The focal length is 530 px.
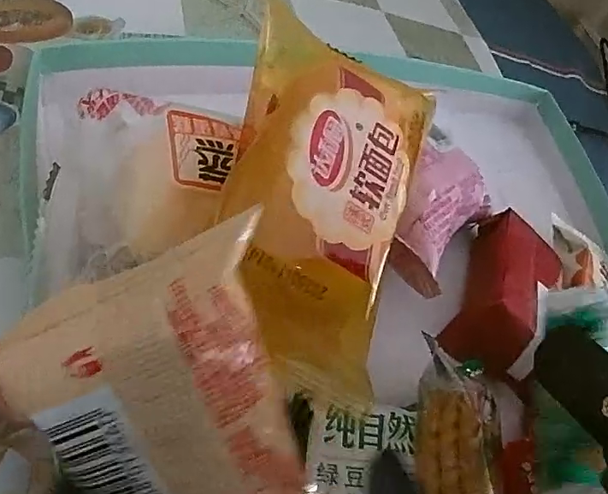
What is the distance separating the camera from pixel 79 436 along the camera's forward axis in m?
0.090

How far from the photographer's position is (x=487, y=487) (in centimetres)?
14.0

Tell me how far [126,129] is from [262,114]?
0.040 m

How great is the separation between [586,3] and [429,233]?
535mm

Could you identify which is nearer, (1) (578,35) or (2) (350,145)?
(2) (350,145)

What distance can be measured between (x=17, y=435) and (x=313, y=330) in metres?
0.097

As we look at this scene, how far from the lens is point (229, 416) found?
0.317 ft

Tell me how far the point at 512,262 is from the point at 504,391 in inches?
2.14

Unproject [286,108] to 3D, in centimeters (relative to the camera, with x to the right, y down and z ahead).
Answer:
(-0.3, -3.3, 12.3)

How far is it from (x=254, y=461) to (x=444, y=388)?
8.2cm

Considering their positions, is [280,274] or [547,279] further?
[547,279]

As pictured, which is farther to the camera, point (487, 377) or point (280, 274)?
point (487, 377)

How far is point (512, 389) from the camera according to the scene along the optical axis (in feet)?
0.658

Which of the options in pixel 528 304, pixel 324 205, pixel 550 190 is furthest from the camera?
pixel 550 190

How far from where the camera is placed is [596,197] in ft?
0.904

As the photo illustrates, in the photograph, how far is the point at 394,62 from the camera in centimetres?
24.6

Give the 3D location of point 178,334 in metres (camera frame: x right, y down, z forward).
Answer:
(-0.023, 0.016, 0.093)

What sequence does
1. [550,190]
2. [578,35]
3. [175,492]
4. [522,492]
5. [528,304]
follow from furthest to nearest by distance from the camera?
1. [578,35]
2. [550,190]
3. [528,304]
4. [522,492]
5. [175,492]

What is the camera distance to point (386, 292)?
0.683ft

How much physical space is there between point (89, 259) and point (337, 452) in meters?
0.089

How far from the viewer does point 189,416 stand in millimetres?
95

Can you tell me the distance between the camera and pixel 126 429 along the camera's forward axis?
0.092 meters

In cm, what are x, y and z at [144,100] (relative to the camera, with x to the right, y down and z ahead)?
(-4.6, -4.5, 15.0)
